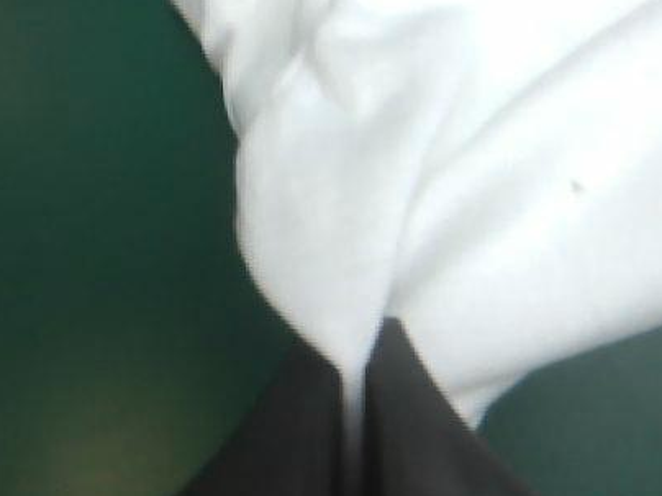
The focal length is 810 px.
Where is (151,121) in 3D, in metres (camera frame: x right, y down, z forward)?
(-0.061, -0.043, 0.275)

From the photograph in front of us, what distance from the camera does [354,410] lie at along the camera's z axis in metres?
0.11

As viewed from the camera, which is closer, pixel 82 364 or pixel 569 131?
pixel 569 131

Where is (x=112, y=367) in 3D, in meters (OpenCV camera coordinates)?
(-0.071, 0.038, 0.272)

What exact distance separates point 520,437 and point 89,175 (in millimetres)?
164

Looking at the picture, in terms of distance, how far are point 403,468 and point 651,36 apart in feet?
0.59

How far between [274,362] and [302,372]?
167mm

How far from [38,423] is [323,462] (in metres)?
0.21

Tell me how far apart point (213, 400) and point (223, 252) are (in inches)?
1.84

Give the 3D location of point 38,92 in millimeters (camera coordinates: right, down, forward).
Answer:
(-102, -54, 282)

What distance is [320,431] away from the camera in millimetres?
88

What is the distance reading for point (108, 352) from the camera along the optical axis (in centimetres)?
27.2

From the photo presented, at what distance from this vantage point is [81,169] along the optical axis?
27.8 centimetres

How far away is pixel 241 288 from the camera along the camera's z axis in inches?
10.55

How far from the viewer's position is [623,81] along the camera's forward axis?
21.6 centimetres

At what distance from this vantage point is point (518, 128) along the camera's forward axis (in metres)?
0.21

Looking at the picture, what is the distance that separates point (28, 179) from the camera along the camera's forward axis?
280 mm

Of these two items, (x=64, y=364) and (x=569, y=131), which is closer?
(x=569, y=131)

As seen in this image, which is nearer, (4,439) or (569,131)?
(569,131)

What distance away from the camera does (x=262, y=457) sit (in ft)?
0.27

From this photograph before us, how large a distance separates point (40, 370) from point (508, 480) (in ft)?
0.74
